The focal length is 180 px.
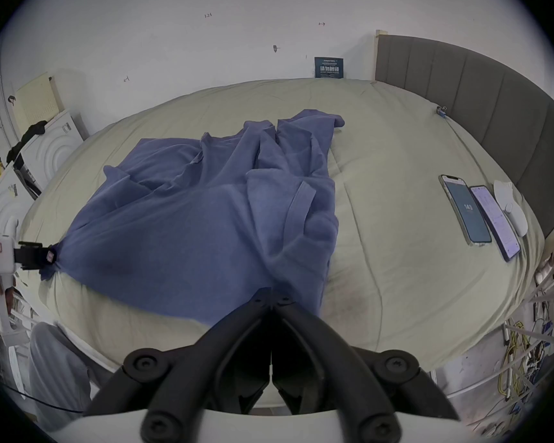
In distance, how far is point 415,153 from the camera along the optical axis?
0.281m

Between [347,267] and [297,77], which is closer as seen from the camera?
[347,267]

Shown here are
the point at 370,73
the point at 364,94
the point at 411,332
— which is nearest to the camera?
the point at 411,332

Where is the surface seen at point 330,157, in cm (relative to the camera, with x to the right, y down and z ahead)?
(8.9, -10.5, 28.2)

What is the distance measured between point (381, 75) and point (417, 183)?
893 mm

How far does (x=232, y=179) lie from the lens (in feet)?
0.794

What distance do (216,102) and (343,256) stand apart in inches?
25.36

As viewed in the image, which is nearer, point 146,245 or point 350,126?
point 146,245

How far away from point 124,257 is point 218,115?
1.408 feet

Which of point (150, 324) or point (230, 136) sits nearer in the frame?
point (150, 324)

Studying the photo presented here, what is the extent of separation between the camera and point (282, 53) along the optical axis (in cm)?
73.0

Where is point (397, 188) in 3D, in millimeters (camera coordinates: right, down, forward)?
(180, -46, 234)

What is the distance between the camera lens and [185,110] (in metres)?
0.541

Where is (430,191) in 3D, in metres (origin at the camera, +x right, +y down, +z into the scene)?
(0.249, -0.045, 0.225)

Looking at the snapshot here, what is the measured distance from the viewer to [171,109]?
60.2cm

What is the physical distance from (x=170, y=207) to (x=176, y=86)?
1.082m

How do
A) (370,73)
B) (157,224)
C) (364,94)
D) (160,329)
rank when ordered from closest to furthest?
(160,329)
(157,224)
(364,94)
(370,73)

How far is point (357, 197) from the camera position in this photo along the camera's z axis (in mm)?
230

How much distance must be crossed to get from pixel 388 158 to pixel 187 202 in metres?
0.337

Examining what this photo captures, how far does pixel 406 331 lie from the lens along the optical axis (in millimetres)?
128

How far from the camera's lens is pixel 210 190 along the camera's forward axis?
230mm

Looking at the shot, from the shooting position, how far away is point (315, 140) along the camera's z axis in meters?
0.251

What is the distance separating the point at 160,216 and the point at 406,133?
0.513 m
